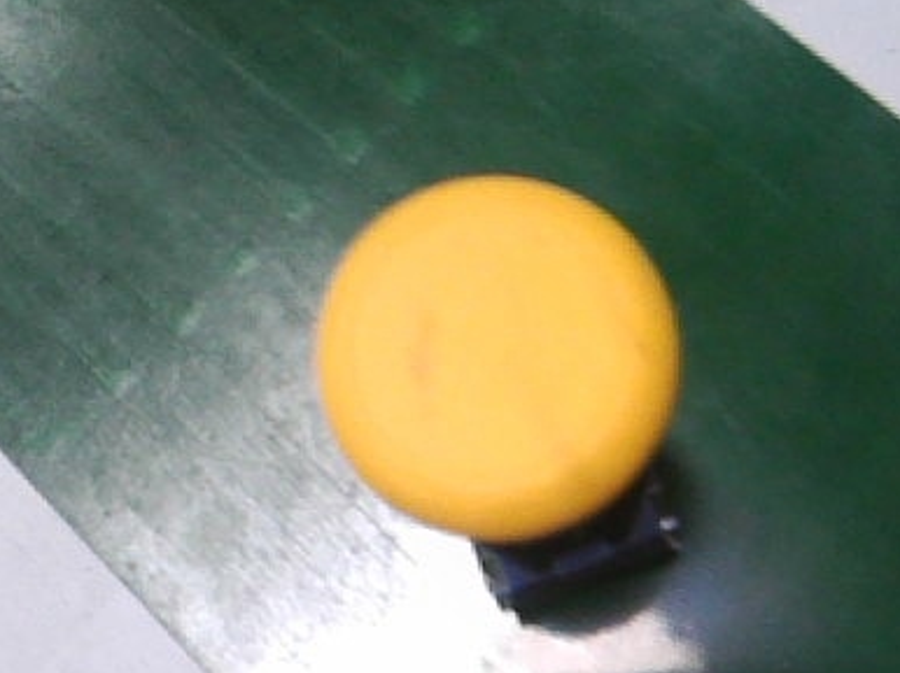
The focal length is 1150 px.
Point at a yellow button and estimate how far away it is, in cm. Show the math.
Pixel: (497, 329)
Opposite edges: (328, 299), (671, 414)
Span in pixels = √((671 − 328)² + (414 − 299)²) = 362 px
True span ≈ 3.0 cm
Depth = focal length × true span ÷ span in pixels = 1150 × 3.0 ÷ 362 = 9.5 cm
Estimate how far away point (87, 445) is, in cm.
19.3
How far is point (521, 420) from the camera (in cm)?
8.9
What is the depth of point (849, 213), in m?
0.188
